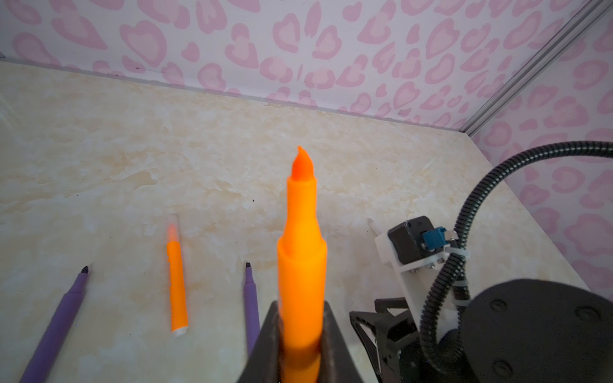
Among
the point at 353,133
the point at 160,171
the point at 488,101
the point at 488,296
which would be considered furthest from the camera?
the point at 488,101

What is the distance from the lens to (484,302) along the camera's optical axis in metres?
0.11

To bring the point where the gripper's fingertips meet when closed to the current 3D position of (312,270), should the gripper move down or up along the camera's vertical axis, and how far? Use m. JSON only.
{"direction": "up", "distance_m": 0.030}

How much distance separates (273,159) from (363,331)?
28.6 cm

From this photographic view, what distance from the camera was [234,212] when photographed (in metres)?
0.32

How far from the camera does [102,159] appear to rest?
315 millimetres

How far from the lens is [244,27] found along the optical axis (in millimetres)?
413

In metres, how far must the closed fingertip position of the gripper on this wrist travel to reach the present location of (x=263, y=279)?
0.20

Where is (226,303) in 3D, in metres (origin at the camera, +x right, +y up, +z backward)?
(-0.086, -0.126, -0.257)

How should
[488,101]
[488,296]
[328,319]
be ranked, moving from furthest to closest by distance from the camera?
[488,101]
[488,296]
[328,319]

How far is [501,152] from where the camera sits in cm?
64.3

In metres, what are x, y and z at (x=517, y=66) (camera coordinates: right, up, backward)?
(0.588, 0.312, -0.573)

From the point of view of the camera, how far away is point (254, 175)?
0.37m

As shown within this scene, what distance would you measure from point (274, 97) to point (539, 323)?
54.0 cm

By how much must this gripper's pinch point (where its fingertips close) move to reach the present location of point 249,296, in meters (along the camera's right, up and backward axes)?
(-0.058, -0.067, -0.162)

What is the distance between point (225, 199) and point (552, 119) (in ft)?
2.65

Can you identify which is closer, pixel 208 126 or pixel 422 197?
pixel 208 126

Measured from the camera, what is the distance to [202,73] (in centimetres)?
46.4

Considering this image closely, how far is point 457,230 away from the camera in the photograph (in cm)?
16.8

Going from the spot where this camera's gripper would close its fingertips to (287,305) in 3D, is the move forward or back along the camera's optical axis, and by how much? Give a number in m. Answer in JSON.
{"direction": "back", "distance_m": 0.030}

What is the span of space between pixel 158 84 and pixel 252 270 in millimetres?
403

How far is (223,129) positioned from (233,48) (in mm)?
164

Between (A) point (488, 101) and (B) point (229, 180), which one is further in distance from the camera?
(A) point (488, 101)

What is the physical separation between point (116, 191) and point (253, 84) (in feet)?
1.12

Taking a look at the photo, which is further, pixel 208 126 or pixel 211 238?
pixel 208 126

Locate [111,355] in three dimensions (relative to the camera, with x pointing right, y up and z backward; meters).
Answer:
(-0.181, -0.149, -0.207)

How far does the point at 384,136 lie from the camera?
54.9cm
